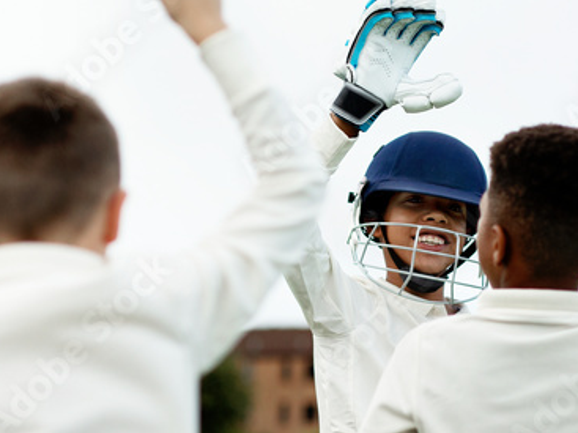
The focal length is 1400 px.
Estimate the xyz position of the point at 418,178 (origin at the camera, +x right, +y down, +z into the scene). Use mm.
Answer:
(361, -105, 3962)

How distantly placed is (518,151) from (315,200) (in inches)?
29.8

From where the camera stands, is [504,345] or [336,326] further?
[336,326]

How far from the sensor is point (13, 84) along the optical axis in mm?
2197

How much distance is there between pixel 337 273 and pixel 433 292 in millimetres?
373

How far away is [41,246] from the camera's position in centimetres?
204

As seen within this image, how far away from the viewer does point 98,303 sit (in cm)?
199

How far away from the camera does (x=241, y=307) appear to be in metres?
2.18

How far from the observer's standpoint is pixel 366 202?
13.4 feet

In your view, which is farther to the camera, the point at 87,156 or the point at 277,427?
the point at 277,427

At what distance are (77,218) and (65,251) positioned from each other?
87 millimetres

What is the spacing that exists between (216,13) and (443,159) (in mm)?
1758

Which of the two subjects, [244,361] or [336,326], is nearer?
[336,326]

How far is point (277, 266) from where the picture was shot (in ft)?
7.29

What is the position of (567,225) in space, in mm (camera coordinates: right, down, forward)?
(567, 20, 2883)

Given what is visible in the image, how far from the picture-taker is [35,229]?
2.11 meters

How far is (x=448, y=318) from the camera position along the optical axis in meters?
2.90

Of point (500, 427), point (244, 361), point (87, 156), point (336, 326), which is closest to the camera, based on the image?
point (87, 156)

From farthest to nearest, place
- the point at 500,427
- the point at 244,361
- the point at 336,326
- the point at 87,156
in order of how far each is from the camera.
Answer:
the point at 244,361
the point at 336,326
the point at 500,427
the point at 87,156

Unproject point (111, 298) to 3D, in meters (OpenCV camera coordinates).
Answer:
(-0.26, 0.12, 2.00)

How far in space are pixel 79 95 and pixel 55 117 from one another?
3.1 inches

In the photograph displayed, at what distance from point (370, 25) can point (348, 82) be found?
0.17 meters

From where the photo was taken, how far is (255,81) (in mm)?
2271
